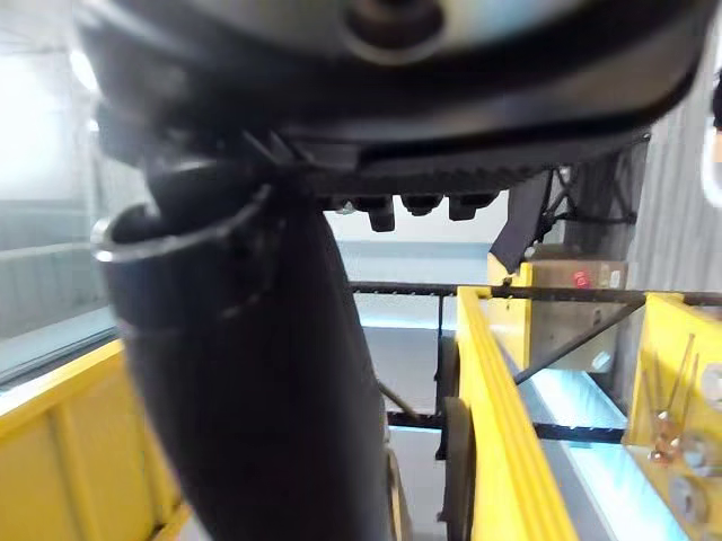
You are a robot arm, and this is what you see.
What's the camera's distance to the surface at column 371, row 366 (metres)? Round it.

The camera is 0.09m from the surface at column 371, row 366.

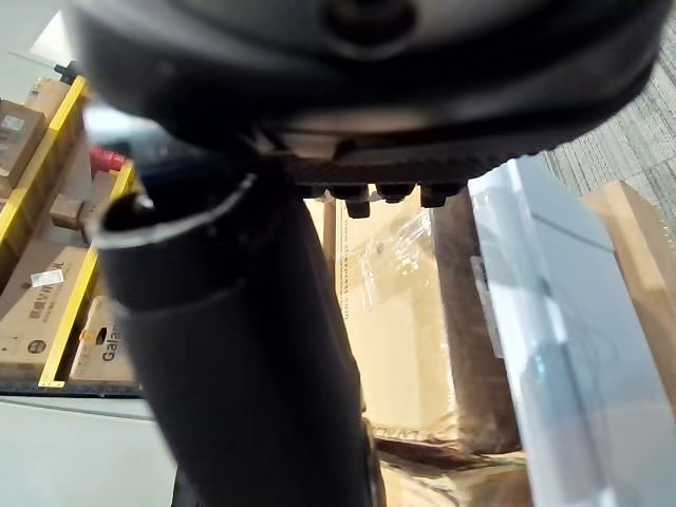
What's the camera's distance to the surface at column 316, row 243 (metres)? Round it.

The camera is 0.07m from the surface at column 316, row 243.

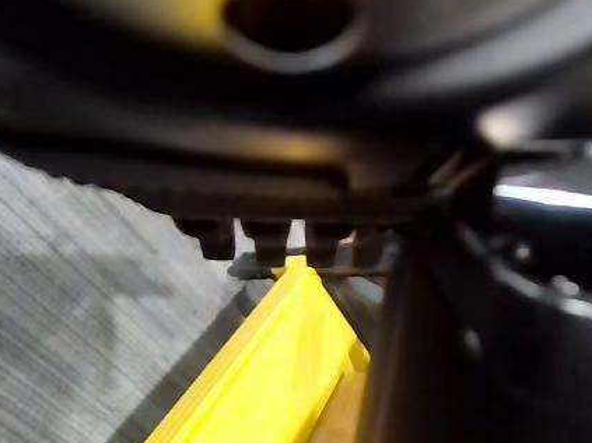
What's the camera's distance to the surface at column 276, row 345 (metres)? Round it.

The camera is 0.56m from the surface at column 276, row 345.

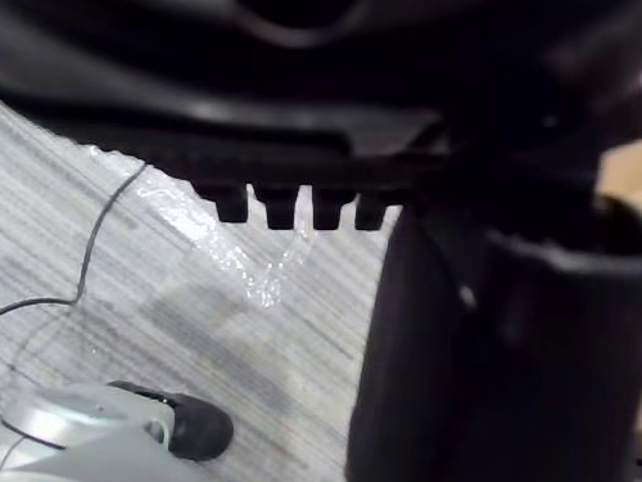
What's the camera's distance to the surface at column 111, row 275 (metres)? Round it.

The camera is 0.58m from the surface at column 111, row 275.

